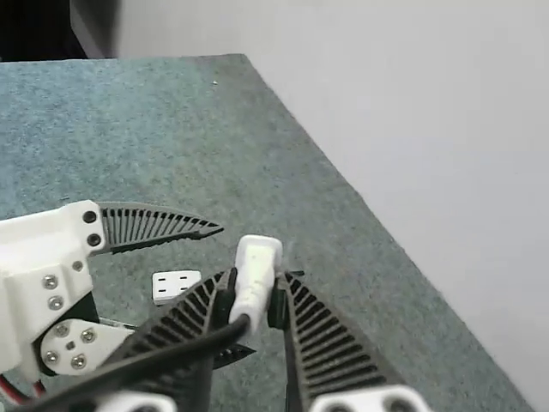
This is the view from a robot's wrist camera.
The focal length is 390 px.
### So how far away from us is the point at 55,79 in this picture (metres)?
0.56

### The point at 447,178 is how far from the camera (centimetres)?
50

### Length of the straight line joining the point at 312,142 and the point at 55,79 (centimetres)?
40

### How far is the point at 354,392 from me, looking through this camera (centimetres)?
8

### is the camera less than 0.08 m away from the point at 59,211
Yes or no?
No

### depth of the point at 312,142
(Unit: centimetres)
67

